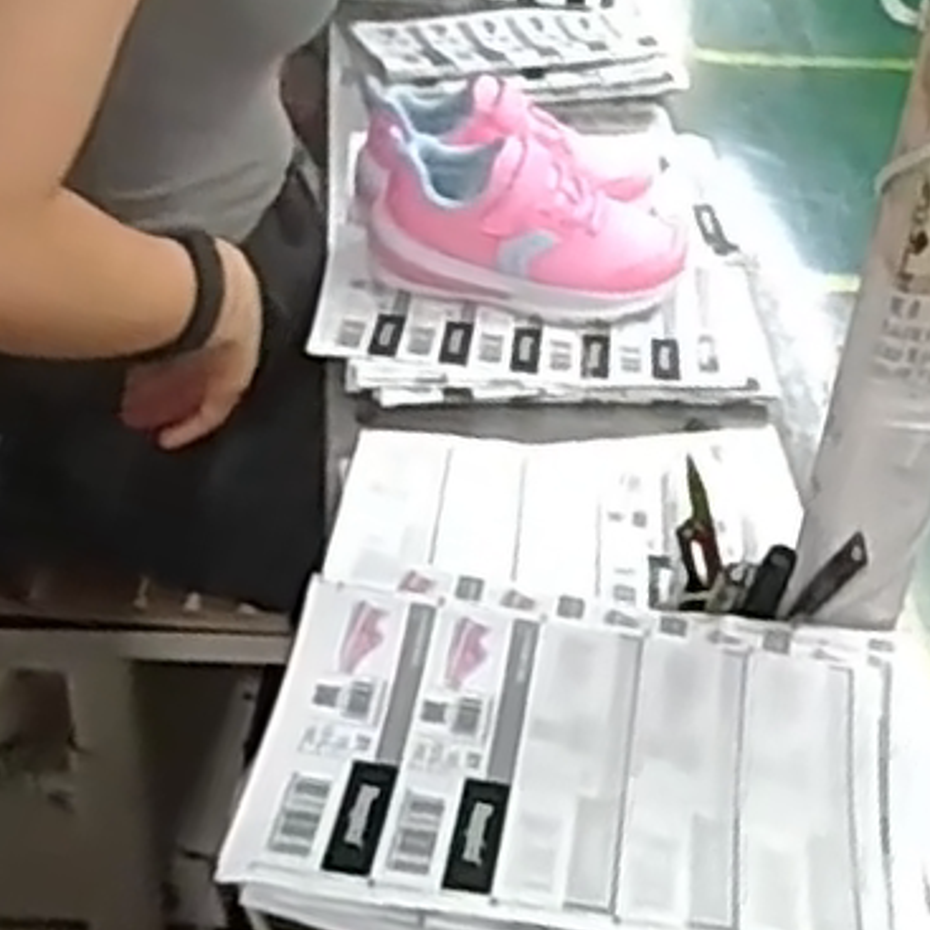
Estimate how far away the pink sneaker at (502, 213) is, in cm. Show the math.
Edges: (357, 165), (688, 234)
Physical size across the line of sight: about 21.1 cm
Apparent size = sqrt((688 - 357)^2 + (234 - 165)^2) = 338 px
Focal length: about 1560 px
Distance = focal length * physical size / apparent size = 1560 * 21.1 / 338 = 97.4 cm
